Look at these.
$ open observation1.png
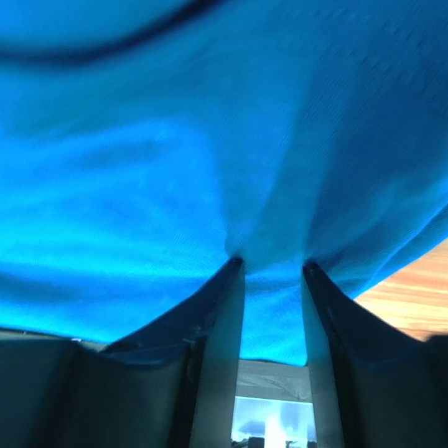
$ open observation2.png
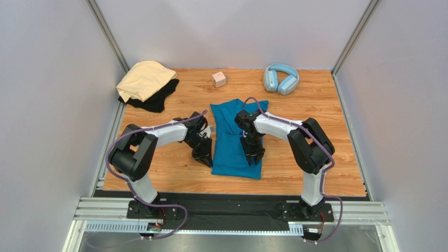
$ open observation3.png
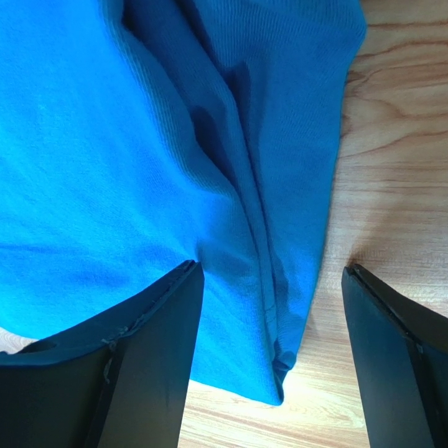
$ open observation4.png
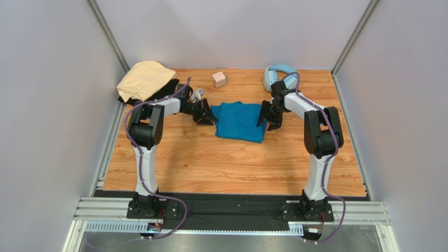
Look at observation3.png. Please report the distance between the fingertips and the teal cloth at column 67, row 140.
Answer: 3.2 inches
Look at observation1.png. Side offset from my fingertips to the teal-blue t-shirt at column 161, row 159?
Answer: left 1.1 inches
